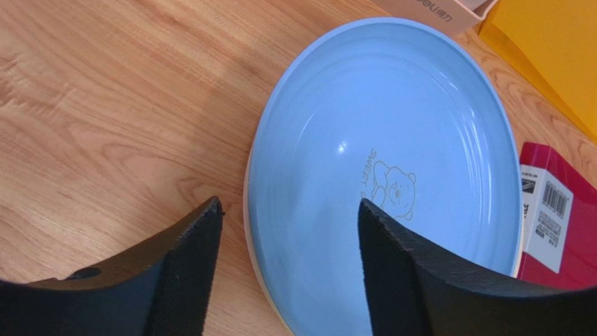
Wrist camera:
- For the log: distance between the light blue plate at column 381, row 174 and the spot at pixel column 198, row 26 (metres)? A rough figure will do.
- 0.14 m.
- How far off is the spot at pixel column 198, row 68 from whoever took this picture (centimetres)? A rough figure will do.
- 21 cm.
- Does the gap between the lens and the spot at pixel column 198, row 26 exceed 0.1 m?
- Yes.
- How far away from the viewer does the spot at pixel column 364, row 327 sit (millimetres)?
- 207 mm.
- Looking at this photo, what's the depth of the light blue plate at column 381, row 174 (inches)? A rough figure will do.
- 9 in.
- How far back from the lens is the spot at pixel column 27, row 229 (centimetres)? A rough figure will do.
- 17 cm.
